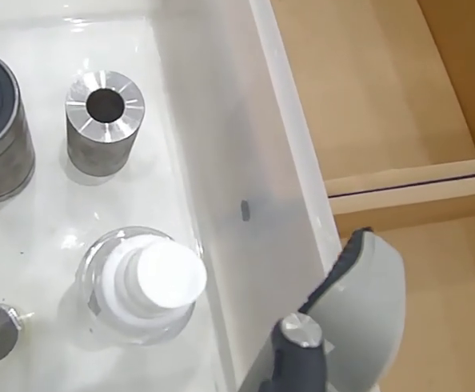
the spot at pixel (418, 389) depth:
0.254 m
depth at the spot at pixel (145, 130):
0.234 m
more distant: the spot at pixel (336, 172) or the spot at pixel (108, 177):
the spot at pixel (336, 172)
viewer distance to the spot at pixel (215, 334):
0.216 m
the spot at pixel (459, 32) depth (from camera):
0.324 m
estimated depth of the spot at pixel (222, 329):
0.216 m
